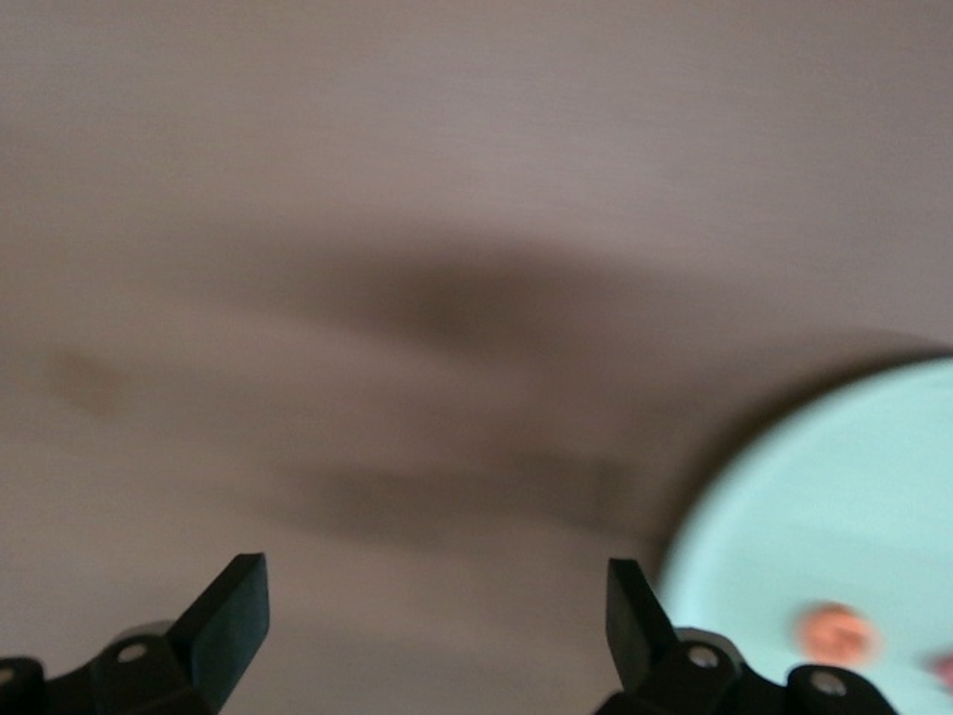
end effector centering move for the green plate at (834, 492): 0.142 meters to the right / 0.005 meters up
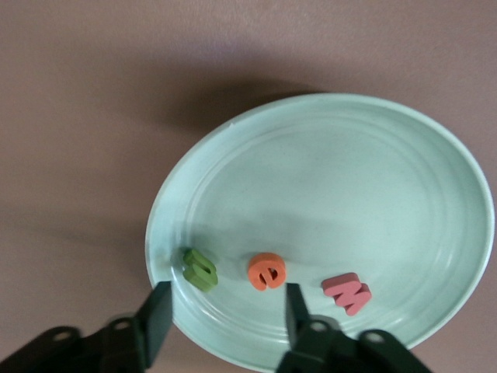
end effector centering move for the green plate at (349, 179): 0.070 meters to the right / 0.063 meters up
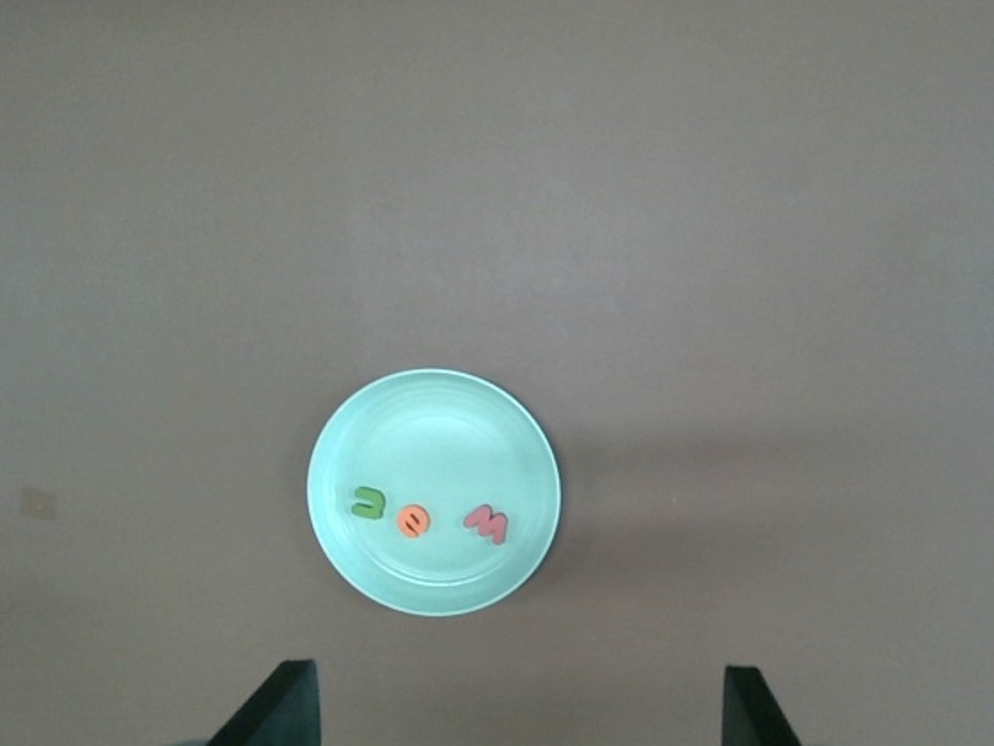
end effector centering move for the green plate at (433, 427): 0.097 meters to the left / 0.016 meters up
